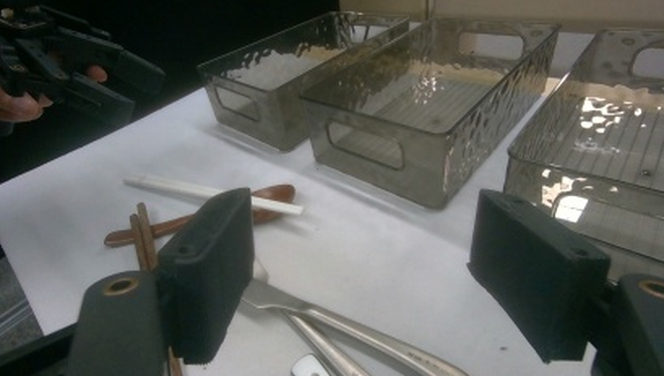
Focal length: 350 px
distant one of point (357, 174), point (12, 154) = point (12, 154)
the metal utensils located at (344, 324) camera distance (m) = 0.224
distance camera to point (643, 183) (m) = 0.286
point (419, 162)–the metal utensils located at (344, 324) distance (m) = 0.133
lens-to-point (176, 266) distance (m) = 0.067
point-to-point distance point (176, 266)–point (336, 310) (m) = 0.191
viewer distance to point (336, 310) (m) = 0.242
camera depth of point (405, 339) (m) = 0.220
